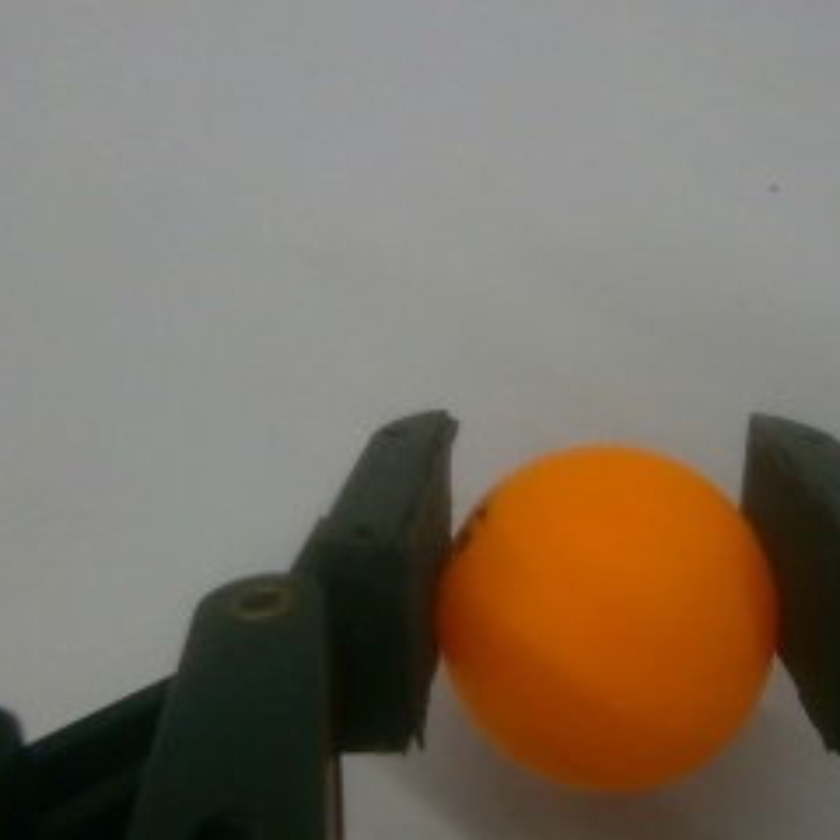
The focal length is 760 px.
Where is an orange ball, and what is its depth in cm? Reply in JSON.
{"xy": [603, 617], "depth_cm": 7.5}
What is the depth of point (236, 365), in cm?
16.1
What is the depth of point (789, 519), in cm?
8.4
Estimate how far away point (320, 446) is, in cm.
15.1
